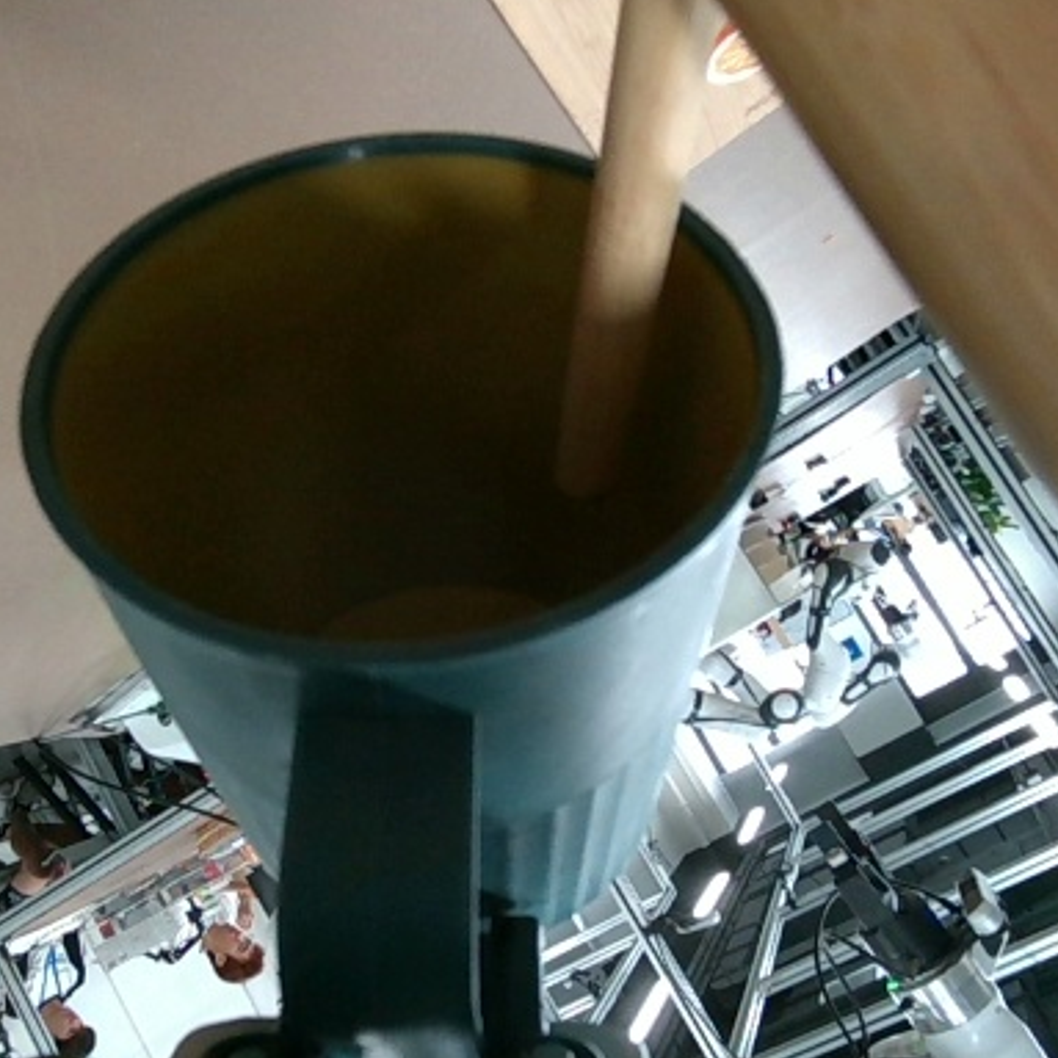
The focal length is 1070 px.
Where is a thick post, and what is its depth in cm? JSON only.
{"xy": [1037, 189], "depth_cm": 6.6}
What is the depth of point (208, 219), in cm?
13.2
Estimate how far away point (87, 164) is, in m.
0.419
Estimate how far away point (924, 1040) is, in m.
1.028
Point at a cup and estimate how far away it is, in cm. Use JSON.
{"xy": [266, 708], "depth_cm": 10.4}
